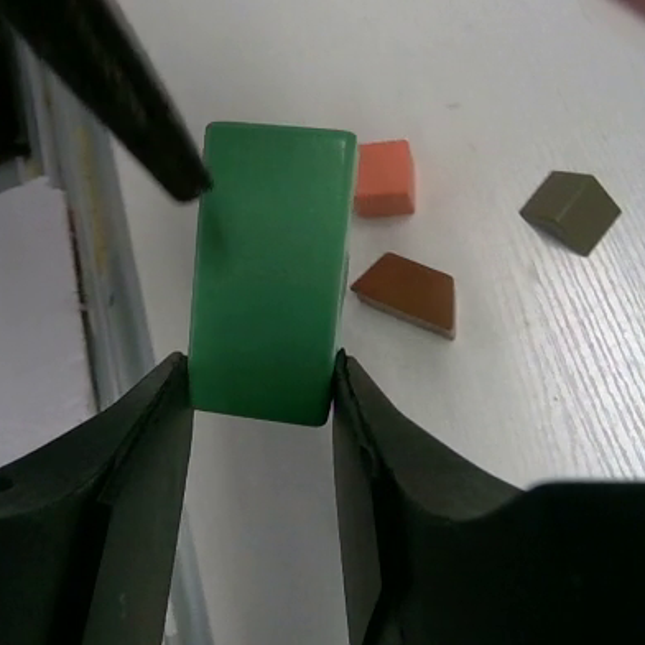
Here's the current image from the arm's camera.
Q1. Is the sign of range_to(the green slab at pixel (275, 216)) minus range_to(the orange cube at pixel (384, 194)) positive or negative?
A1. Negative.

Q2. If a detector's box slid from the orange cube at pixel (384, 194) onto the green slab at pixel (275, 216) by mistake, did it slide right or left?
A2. Left.

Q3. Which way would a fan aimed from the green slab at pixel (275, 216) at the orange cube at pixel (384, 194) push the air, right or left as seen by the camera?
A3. Right.

